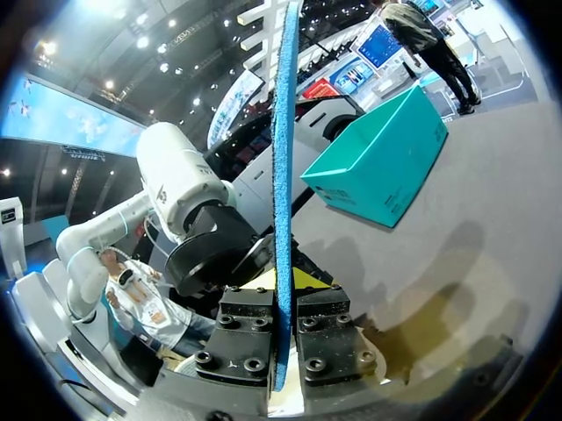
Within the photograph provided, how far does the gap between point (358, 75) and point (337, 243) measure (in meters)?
7.814

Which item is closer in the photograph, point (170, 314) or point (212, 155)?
point (170, 314)

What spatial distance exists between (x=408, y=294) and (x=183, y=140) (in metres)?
0.377

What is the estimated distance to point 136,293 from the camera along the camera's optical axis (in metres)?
0.867

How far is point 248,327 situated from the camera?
6.4 centimetres

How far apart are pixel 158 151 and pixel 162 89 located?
651.1 centimetres

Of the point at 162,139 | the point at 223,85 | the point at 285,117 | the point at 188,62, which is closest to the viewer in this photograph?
the point at 285,117

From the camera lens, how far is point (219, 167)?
2618 mm

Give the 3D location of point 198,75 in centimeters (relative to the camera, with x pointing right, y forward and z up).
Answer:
(-297.3, 484.1, 436.6)

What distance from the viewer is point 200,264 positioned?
12.9 cm

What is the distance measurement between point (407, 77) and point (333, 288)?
675.0 cm

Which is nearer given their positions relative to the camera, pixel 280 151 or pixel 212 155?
pixel 280 151

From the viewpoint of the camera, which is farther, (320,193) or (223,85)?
(223,85)

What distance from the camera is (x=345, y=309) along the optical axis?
0.235 ft

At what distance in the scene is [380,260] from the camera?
26.7 centimetres

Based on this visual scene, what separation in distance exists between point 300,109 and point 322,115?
1.111 ft

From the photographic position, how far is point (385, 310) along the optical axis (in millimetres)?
187

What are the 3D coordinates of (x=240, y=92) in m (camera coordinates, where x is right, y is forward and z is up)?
(-1.705, 6.068, 4.171)

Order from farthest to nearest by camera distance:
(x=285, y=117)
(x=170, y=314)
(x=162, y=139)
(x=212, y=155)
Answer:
(x=212, y=155)
(x=170, y=314)
(x=162, y=139)
(x=285, y=117)

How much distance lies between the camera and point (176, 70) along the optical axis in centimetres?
400.6

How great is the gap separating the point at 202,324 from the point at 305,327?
4.757 feet

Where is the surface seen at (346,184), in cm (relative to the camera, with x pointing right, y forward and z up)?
(10.9, 31.8, 3.1)

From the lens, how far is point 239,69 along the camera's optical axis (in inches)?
221.69
